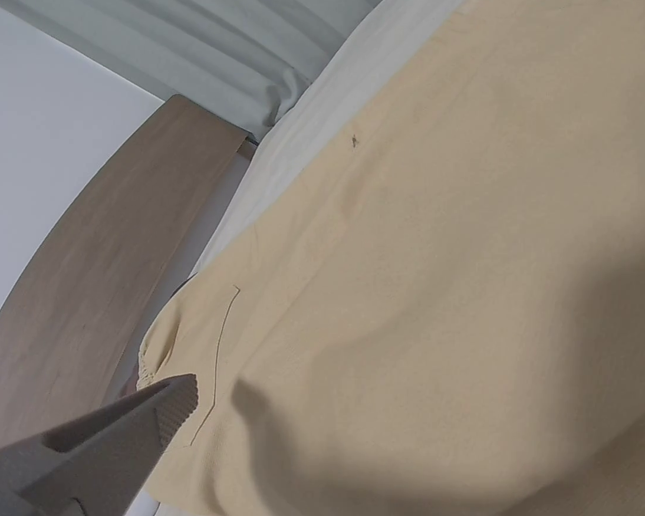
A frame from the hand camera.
**Need depth of the surface at x=75, y=88 from the camera.
A. 97.0 cm
B. 32.9 cm
C. 56.5 cm
D. 19.2 cm**
A

**Need depth of the surface at x=279, y=81 from the camera.
A. 236.9 cm
B. 108.1 cm
C. 49.3 cm
D. 22.5 cm**
B

**Need depth of the surface at x=421, y=95 from the camera.
A. 1.5 cm
B. 3.1 cm
C. 6.7 cm
D. 14.4 cm**
D

**Need depth of the surface at x=234, y=86 from the camera.
A. 109.9 cm
B. 77.5 cm
C. 155.8 cm**
A

**Need depth of the surface at x=393, y=131 from the camera.
A. 62.8 cm
B. 130.4 cm
C. 14.6 cm
D. 30.3 cm**
C

